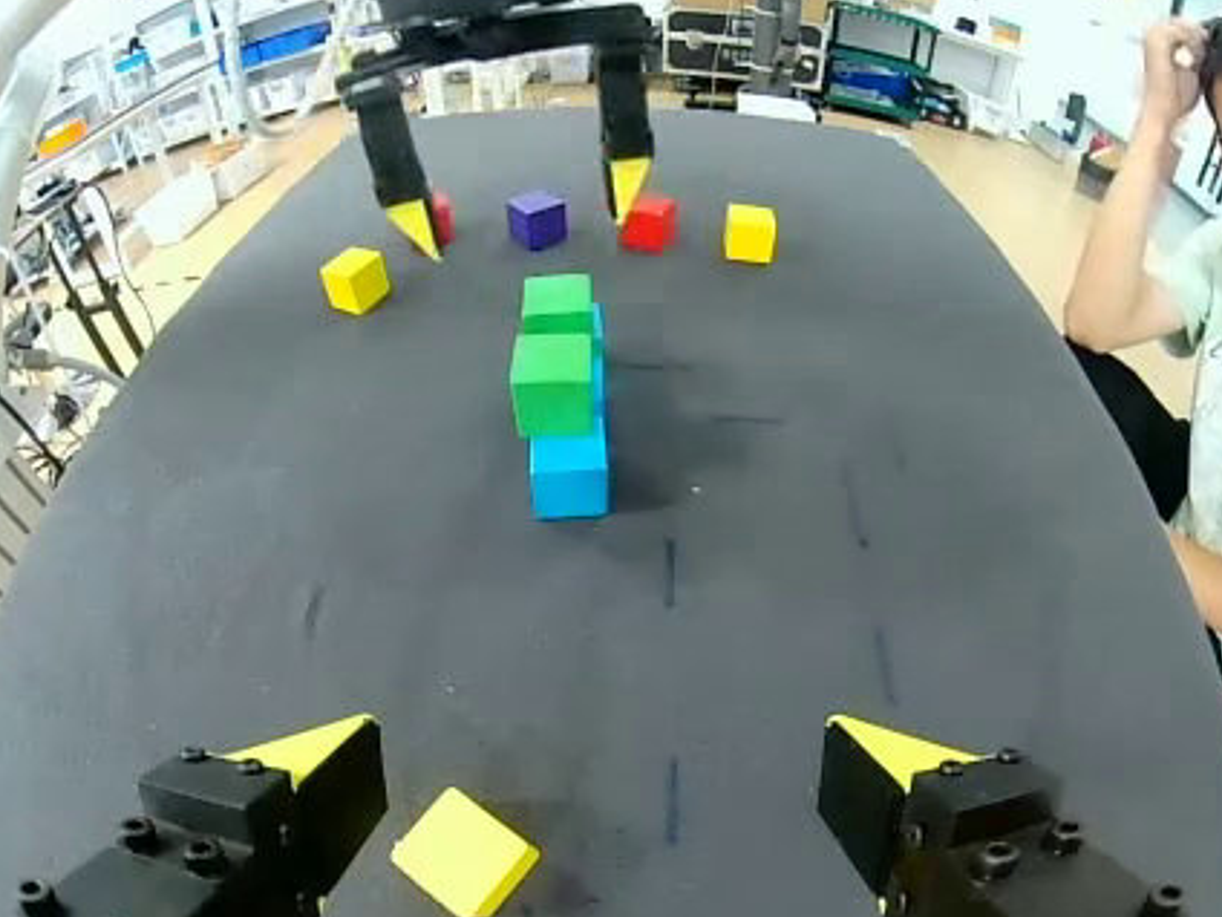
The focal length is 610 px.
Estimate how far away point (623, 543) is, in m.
0.247
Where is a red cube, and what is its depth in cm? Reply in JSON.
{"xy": [647, 229], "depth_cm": 37.5}
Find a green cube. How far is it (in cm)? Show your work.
Position in the image: (551, 367)
Opposite edges: (551, 335), (551, 436)
Size in the image = 436 - 335 = 101 px
Real size ≈ 3.9 cm
Distance from the camera = focal length * real size / size in the image = 610 * 3.9 / 101 = 23.6 cm
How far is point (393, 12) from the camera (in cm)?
13.3
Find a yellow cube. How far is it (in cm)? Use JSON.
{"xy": [462, 852], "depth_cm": 14.7}
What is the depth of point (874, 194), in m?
0.470
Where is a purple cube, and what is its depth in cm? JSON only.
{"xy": [537, 214], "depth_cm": 36.7}
